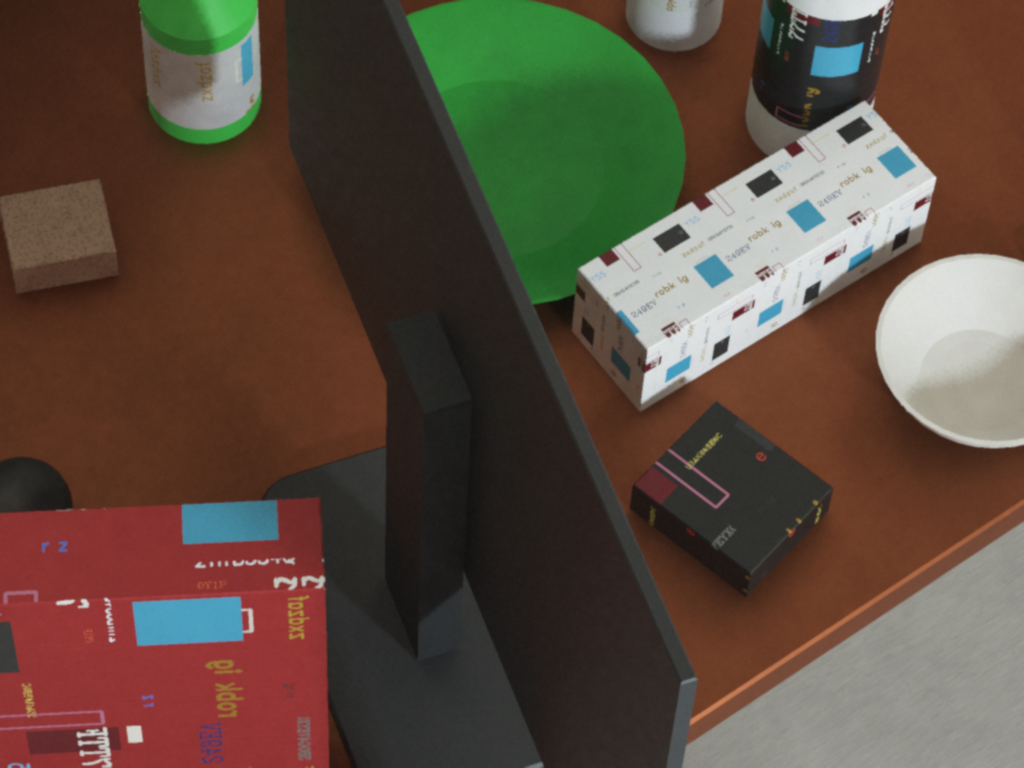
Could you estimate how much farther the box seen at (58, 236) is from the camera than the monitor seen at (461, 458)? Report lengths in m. 0.3 metres
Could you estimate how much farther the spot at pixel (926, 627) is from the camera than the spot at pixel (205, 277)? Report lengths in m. 0.9 metres
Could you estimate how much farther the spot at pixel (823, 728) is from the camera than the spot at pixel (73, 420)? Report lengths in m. 0.9 metres
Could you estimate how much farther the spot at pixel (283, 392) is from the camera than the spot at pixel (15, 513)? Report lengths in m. 0.4 metres
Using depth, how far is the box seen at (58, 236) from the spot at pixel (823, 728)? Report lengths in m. 1.1 metres
